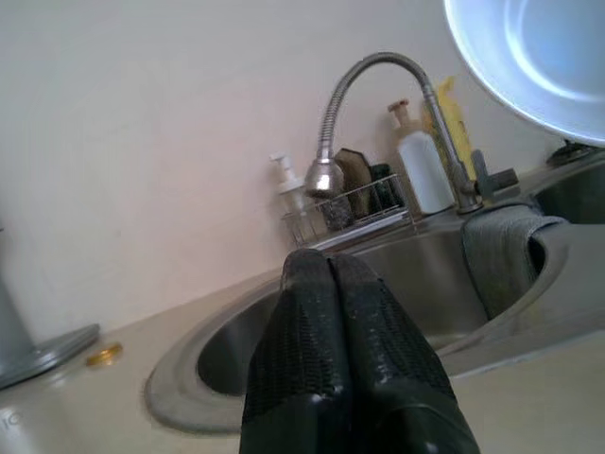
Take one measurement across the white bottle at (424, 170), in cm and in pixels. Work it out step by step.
True size ≈ 17.9 cm
Edges: (399, 102), (440, 210)
Size in pixels = √((440 − 399)² + (210 − 102)²) = 116 px
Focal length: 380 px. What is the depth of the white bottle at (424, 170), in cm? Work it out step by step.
Depth = focal length × true size ÷ size in pixels = 380 × 17.9 ÷ 116 = 58.6 cm
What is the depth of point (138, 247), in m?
0.695
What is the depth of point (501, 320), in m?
0.236
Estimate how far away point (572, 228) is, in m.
0.340
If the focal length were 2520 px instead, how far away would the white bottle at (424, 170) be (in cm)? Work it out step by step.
Depth = focal length × true size ÷ size in pixels = 2520 × 17.9 ÷ 116 = 388.9 cm
